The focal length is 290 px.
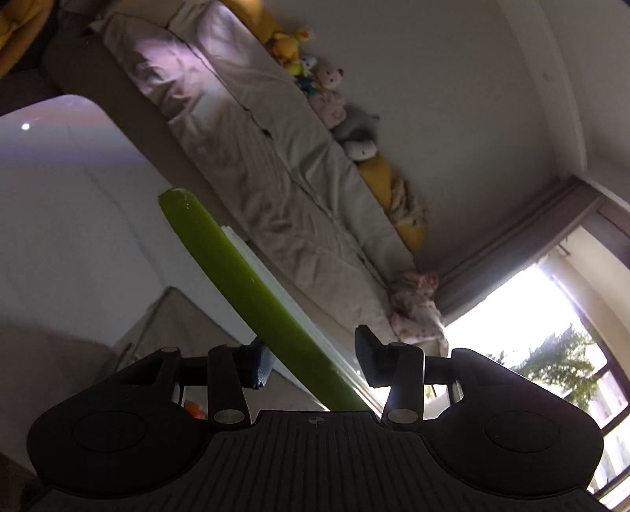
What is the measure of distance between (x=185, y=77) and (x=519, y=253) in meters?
2.161

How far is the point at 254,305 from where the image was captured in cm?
10.8

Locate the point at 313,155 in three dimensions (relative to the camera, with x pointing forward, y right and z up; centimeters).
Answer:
(149.9, -1.0, 55.6)

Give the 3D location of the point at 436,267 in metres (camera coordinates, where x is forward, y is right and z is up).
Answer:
(2.133, 0.936, -0.054)

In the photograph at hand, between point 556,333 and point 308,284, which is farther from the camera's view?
point 556,333

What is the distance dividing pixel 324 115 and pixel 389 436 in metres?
1.664

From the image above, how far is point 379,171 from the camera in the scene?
1667mm

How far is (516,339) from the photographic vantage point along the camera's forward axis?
83.39 inches

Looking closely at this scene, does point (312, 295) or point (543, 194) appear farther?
point (543, 194)

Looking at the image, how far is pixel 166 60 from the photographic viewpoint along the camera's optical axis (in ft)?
2.477

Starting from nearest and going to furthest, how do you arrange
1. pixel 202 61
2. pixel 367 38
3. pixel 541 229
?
pixel 202 61, pixel 367 38, pixel 541 229

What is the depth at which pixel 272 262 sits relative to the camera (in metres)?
1.114

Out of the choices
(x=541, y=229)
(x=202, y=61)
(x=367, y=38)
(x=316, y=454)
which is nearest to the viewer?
(x=316, y=454)

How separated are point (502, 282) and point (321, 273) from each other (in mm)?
1334

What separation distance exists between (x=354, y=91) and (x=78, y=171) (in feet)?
5.109

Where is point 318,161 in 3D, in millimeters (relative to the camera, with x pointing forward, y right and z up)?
(1514, 18, 525)

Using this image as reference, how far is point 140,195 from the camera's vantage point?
0.448 metres

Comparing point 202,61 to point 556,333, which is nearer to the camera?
point 202,61

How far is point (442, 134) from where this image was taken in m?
1.634

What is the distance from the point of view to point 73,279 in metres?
0.262

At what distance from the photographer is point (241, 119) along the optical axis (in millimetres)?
1079

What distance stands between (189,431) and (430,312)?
168.0cm

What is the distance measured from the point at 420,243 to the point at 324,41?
1.440 m
